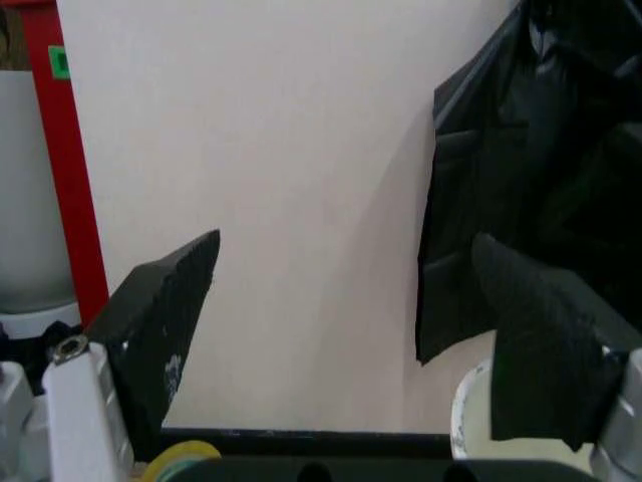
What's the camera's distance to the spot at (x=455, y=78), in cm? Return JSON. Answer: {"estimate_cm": 39}
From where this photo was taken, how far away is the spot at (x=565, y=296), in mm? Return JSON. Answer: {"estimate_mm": 82}
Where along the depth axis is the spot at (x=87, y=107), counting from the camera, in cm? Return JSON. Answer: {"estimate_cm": 43}
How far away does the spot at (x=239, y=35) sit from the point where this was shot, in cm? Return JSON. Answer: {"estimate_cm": 41}
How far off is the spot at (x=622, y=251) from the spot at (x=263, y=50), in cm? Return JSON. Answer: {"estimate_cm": 50}
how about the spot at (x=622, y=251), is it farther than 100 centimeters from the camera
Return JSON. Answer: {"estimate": false}
